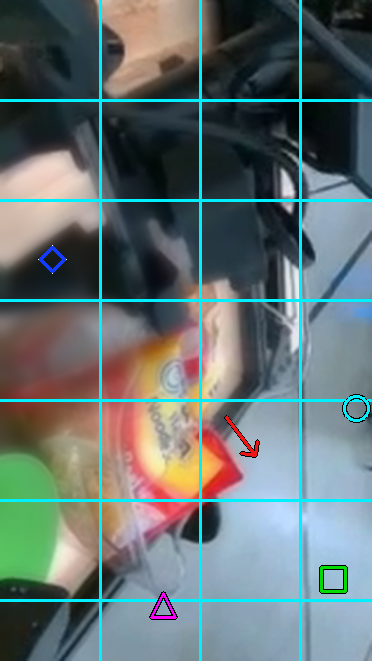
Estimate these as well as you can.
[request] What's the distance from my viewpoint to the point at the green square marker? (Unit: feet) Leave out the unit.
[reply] 15.8
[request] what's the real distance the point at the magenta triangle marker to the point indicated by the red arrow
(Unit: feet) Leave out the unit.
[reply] 2.6
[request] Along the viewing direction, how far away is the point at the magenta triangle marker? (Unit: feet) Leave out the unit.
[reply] 9.4
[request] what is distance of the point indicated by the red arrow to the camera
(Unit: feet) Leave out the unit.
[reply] 11.2
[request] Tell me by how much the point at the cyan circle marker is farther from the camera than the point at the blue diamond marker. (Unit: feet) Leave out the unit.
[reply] 14.2
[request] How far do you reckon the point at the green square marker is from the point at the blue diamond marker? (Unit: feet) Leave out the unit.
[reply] 15.7
